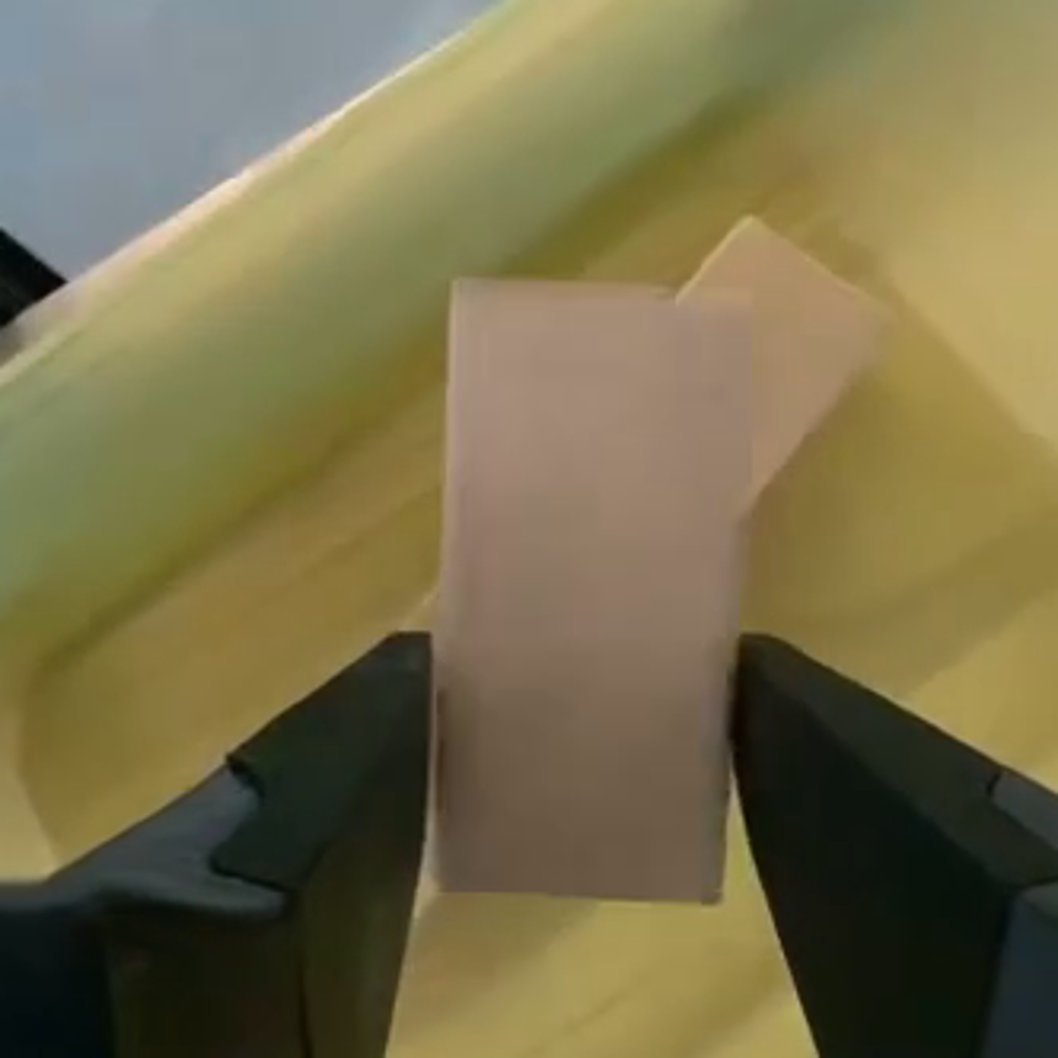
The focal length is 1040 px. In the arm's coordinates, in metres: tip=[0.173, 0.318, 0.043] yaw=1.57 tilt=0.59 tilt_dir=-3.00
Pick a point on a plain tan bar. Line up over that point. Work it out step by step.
Plain tan bar: at (575, 626)
Going straight down, the gripper lands at: (599, 686)
Offset right in the image ≈ -0.002 m
Offset up in the image ≈ 0.005 m
Image right, in the arm's axes = (cos(yaw), sin(yaw)) = (cos(1.57), sin(1.57)) = (0.001, 1.000)
Image up, in the arm's axes = (-sin(yaw), cos(yaw)) = (-1.000, 0.001)
Move = offset right × image right + offset up × image up = -0.002 × (0.001, 1.000) + 0.005 × (-1.000, 0.001) = (-0.005, -0.002) m
Goal = tip + move = (0.173, 0.318) + (-0.005, -0.002) = (0.168, 0.316) m
Length of the move = √((-0.005)² + (-0.002)²) = 0.005 m
Lined up already (within 0.02 m)? 0.005 < 0.02, so yes
